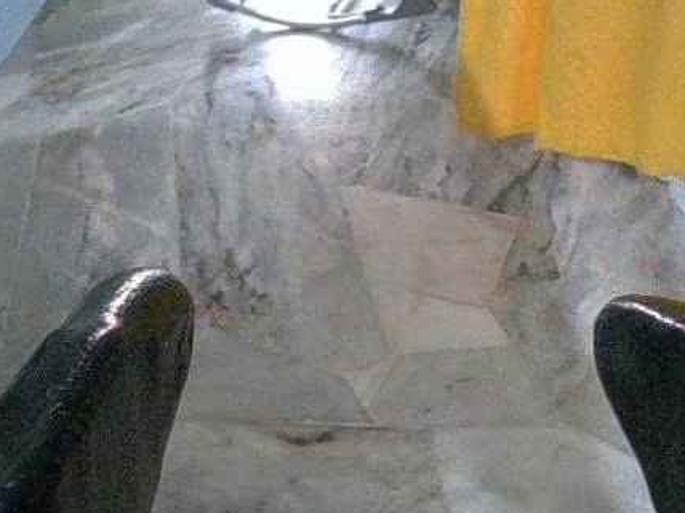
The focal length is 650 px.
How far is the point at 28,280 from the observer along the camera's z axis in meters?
1.127

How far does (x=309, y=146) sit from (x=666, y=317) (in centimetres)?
121.5

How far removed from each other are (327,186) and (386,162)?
122 mm

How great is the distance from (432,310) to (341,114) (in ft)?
1.758

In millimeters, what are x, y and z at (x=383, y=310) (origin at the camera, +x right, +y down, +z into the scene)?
(62, 83, 985)

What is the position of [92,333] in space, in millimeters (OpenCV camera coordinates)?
(-29, 9, 77)

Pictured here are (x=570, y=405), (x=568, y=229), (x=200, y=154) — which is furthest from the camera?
(x=200, y=154)

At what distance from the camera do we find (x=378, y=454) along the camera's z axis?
32.88 inches

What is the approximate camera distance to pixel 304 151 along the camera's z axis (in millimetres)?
1271

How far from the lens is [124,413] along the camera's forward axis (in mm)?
76

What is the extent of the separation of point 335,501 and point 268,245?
0.463 meters

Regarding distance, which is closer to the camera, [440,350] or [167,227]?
[440,350]

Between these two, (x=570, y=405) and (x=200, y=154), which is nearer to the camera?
(x=570, y=405)

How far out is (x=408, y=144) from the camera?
1.239 meters

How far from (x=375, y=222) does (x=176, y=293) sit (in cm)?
102.3

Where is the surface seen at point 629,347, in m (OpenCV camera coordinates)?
(0.042, 0.013, 0.094)

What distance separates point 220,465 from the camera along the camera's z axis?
852 mm

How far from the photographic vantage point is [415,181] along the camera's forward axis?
117.0cm

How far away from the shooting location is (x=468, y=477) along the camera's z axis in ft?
2.630

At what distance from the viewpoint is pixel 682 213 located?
102.7 centimetres

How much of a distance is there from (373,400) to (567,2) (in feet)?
1.949

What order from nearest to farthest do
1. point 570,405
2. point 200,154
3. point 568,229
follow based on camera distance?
point 570,405, point 568,229, point 200,154

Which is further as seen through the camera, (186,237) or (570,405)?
(186,237)
